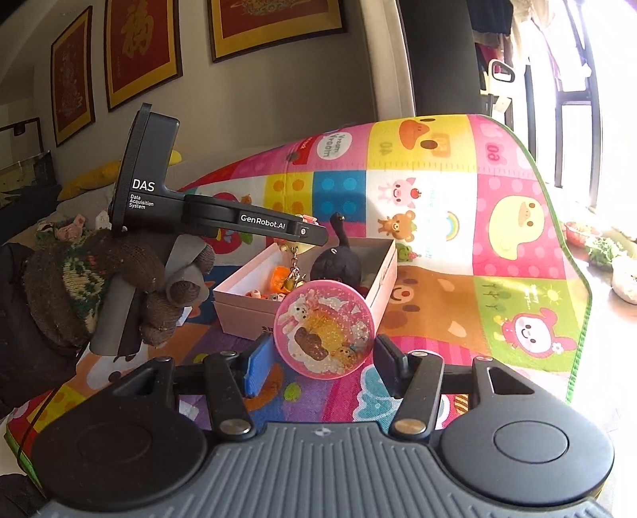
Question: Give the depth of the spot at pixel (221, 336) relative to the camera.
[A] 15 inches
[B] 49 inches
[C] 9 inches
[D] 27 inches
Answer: A

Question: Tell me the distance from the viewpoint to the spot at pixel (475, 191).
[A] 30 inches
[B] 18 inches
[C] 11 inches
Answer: B

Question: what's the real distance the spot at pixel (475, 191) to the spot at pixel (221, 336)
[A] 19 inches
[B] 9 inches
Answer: A

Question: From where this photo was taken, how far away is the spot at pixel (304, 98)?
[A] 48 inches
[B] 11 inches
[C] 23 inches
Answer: A

